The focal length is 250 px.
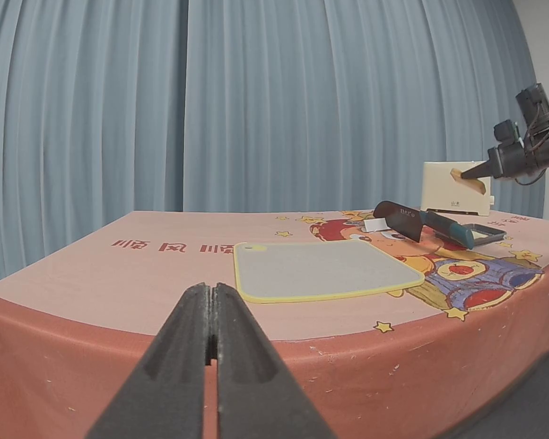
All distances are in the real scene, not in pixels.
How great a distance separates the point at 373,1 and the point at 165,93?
1.394 metres

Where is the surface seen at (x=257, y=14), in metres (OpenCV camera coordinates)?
(-0.030, -1.095, 1.063)

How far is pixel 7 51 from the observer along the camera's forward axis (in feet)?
2.349

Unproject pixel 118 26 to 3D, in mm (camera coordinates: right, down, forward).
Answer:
(-820, -1065, 905)

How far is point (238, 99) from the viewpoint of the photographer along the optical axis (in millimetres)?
1147

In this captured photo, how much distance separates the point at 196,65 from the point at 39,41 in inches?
43.23

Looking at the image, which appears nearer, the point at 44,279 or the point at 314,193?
the point at 44,279

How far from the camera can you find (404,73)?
1291mm

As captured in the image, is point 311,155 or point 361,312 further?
point 311,155

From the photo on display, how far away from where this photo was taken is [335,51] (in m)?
1.180

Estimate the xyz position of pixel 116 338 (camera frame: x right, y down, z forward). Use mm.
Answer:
(-130, 114, 186)

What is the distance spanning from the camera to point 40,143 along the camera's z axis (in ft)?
3.078

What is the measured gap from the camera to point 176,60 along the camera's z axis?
1.017 meters

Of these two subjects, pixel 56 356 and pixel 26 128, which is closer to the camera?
pixel 56 356

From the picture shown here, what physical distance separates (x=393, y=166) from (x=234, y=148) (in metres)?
0.915

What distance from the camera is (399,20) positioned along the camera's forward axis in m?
1.214

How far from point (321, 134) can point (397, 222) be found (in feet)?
2.735

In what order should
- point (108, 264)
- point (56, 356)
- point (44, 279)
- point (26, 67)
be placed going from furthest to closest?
point (26, 67) > point (108, 264) > point (44, 279) > point (56, 356)

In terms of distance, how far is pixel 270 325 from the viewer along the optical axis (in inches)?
9.71

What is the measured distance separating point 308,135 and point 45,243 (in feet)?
5.229

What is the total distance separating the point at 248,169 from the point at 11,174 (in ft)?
4.742

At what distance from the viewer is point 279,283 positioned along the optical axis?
332 millimetres

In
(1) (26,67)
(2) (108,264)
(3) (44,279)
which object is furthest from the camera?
(1) (26,67)
